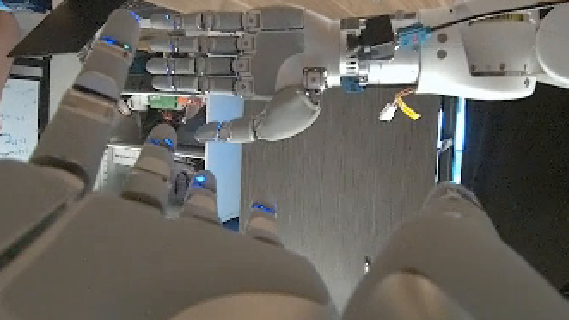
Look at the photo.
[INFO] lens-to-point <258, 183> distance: 5 ft
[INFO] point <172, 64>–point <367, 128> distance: 4 ft
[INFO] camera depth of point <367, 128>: 5 ft
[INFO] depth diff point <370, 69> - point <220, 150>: -5 ft
